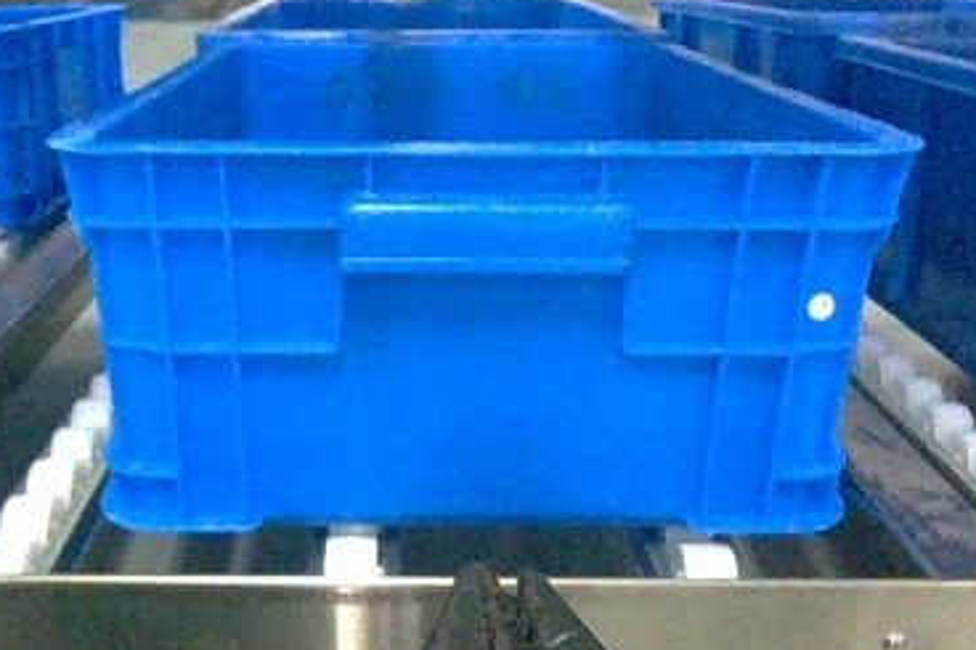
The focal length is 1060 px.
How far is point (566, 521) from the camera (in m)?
0.45
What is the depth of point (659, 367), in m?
0.41
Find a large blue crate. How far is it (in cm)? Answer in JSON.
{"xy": [335, 232], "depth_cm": 38.2}
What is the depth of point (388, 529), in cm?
45.2
